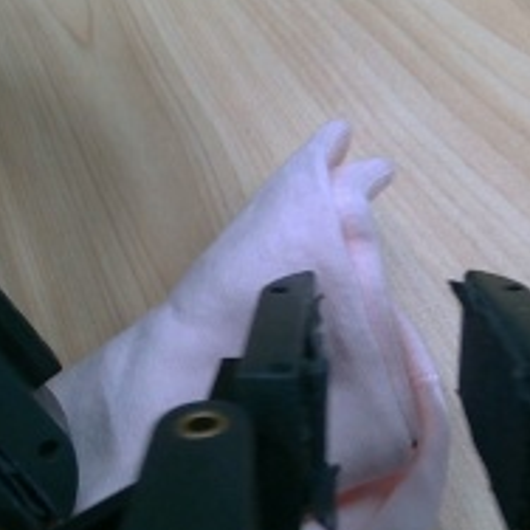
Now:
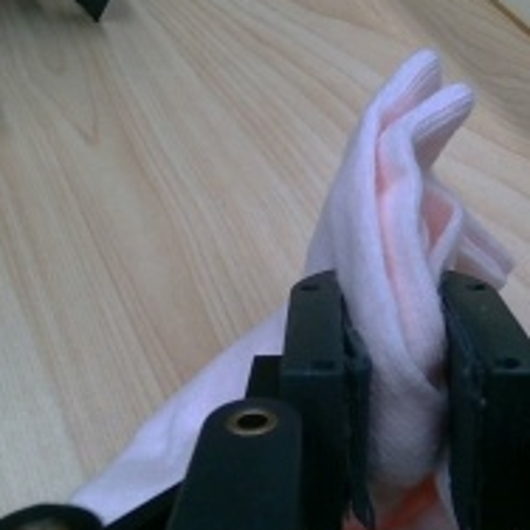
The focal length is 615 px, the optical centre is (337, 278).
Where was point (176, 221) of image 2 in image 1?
[188, 147]
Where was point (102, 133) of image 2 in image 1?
[99, 36]
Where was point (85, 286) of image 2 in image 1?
[75, 220]
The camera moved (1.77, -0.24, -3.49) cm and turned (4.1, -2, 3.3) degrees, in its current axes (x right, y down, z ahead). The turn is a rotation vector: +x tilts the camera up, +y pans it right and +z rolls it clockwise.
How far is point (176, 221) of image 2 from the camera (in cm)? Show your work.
In image 1: (188, 147)
Lens distortion: small
Corrected for the turn = (188, 147) rotated by (-4.1, 2, -3.3) degrees = (206, 201)
Parallax in x = 206 - 176 = 30 px
Pixels from centre = 206 - 337 = -131 px
Depth = (focal length · move right - pixels from centre · move ahead) / parallax = (615 · 1.77 - (-131) · (-3.49)) / 30 = (1088.55 - 457.19) / 30 = 631.36 / 30 = 21.0 cm
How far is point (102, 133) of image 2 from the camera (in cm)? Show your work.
In image 1: (99, 36)
Lens distortion: small
Corrected for the turn = (99, 36) rotated by (-4.1, 2, -3.3) degrees = (117, 101)
Parallax in y = 101 - 133 = -32 px
Pixels from centre = 101 - 278 = -177 px
Depth = (focal length · move down - pixels from centre · move ahead) / parallax = (615 · (-0.24) - (-177) · (-3.49)) / (-32) = (-147.6 - 617.73) / (-32) = -765.33 / (-32) = 23.9 cm
